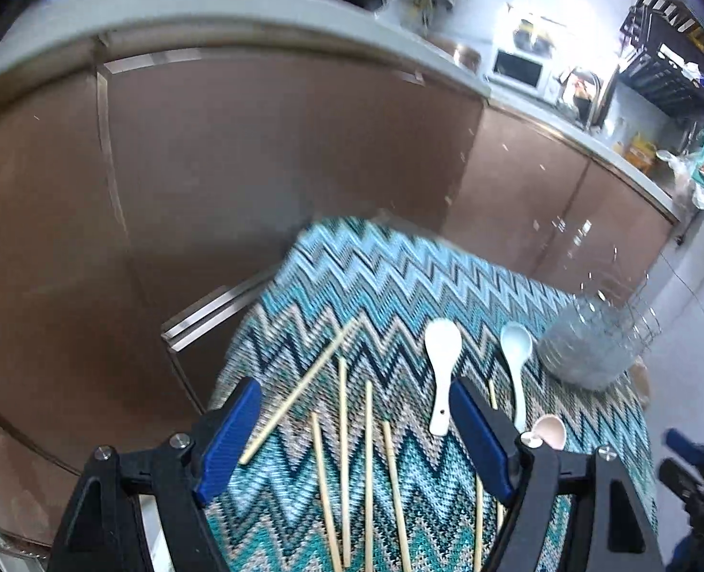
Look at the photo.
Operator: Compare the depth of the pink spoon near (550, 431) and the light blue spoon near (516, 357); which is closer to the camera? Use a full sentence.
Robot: Of the light blue spoon near (516, 357) and the pink spoon near (550, 431), the one nearer the lens is the pink spoon.
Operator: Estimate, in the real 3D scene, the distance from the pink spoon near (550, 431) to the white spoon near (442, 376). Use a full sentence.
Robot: A string stretched from the pink spoon near (550, 431) to the white spoon near (442, 376) would measure 141 mm.
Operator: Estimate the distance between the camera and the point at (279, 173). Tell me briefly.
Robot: The depth of the point at (279, 173) is 348 mm.
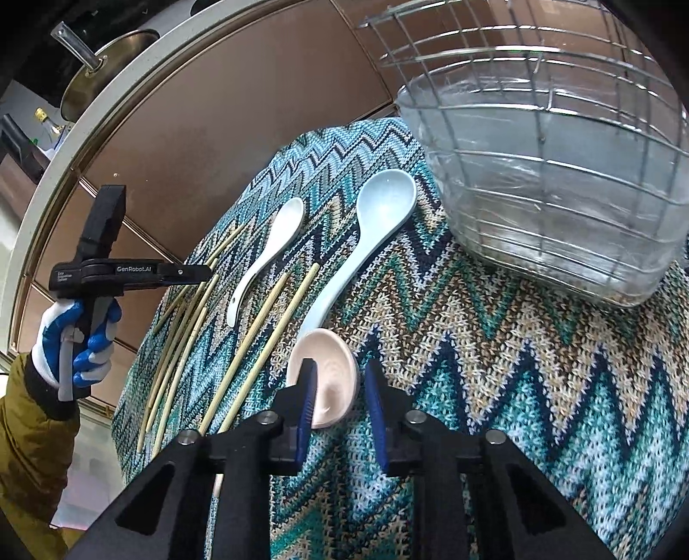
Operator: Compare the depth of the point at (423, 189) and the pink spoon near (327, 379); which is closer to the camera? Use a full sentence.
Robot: Of the pink spoon near (327, 379) and the point at (423, 189), the one nearer the lens is the pink spoon near (327, 379).
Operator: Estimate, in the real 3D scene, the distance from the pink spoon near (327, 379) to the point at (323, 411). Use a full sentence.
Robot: A string stretched from the pink spoon near (327, 379) to the point at (323, 411) would measure 17 mm.
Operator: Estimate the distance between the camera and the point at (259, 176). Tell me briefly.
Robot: The depth of the point at (259, 176) is 394 mm.
